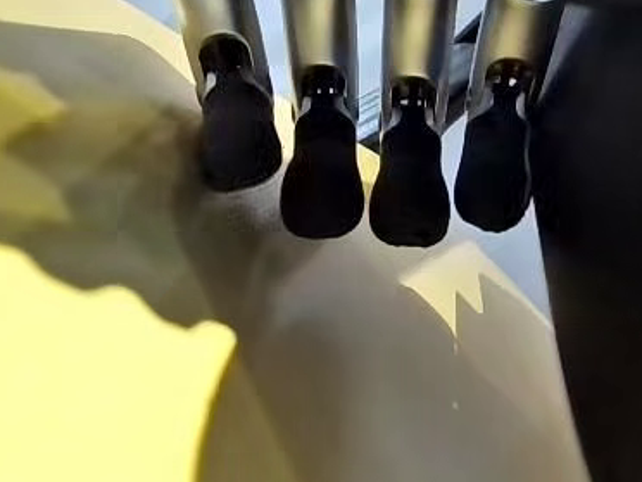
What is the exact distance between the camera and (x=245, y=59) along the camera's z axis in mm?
105

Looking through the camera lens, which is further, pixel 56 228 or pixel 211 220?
pixel 211 220

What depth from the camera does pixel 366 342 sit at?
12.2 centimetres

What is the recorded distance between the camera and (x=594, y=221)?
7.5 cm

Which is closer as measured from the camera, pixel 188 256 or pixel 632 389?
pixel 632 389

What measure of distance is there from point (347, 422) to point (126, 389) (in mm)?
43

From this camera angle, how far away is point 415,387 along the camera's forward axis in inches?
4.89

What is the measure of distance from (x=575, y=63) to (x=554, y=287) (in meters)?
0.036

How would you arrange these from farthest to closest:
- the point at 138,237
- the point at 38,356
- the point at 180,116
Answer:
the point at 180,116
the point at 138,237
the point at 38,356

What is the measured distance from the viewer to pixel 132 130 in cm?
10.7

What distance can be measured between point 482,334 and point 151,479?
0.464ft

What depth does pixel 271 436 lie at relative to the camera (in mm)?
82

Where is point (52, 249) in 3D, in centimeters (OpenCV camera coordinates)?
(-3.5, 0.1, 7.3)

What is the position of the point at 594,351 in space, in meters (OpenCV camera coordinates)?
(0.039, 0.016, 0.075)

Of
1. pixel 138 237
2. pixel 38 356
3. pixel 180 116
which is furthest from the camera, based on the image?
pixel 180 116

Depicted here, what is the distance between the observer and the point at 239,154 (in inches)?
4.00

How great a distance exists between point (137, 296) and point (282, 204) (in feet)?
0.115

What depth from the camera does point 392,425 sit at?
10.7 centimetres

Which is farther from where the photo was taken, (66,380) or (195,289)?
(195,289)

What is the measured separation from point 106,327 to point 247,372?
0.078ft

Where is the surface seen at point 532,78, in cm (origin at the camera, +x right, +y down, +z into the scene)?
(3.9, -3.0, 9.6)

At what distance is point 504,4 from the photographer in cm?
8.9

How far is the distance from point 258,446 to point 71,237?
1.55 inches
